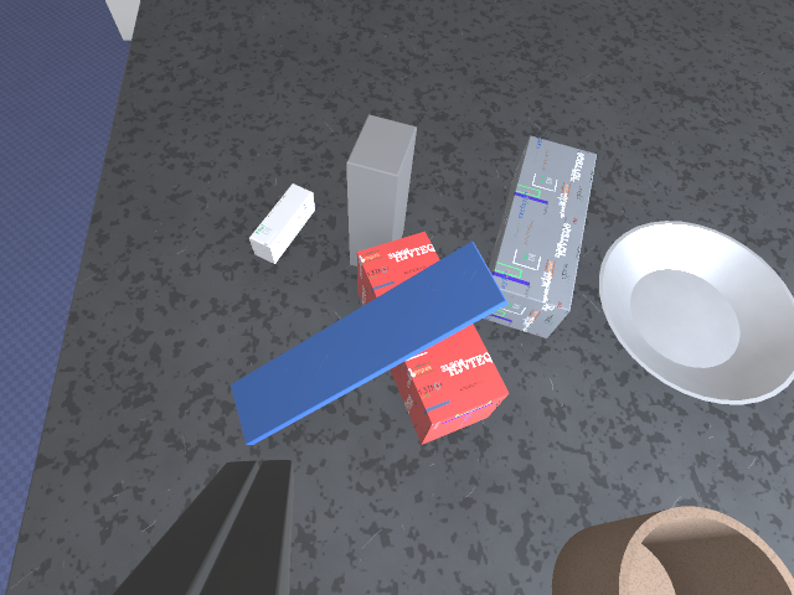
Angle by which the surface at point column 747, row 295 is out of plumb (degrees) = 56
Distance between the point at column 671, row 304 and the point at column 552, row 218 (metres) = 0.122
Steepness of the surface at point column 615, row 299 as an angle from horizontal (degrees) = 36
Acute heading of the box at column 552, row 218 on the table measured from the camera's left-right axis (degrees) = 72
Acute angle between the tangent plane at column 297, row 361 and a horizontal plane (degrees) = 29
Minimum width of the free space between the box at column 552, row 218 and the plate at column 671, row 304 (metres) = 0.024
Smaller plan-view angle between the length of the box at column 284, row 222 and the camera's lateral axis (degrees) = 64
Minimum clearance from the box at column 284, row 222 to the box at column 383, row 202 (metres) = 0.045
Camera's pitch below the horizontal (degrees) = 62
